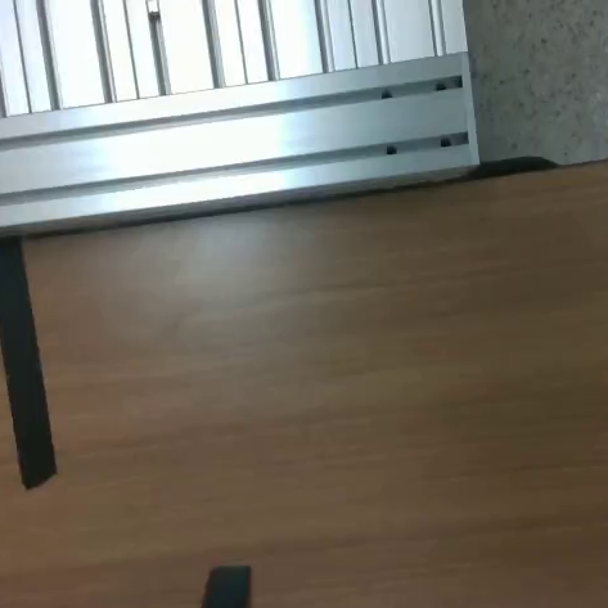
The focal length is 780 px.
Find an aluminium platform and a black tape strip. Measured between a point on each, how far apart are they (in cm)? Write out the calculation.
Aluminium platform: pixel (187, 130), depth ≈ 46.0 cm
Black tape strip: pixel (19, 360), depth ≈ 50.6 cm
Difference in the image plane ≈ 17.8 cm
Depth difference = 50.6 − 46.0 = 4.6 cm
Total distance = √(difference in the image plane² + depth difference²) = √(17.8² + 4.6²) = 18.4 cm
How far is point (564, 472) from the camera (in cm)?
49.3
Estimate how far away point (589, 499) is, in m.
0.49
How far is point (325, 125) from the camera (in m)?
0.46
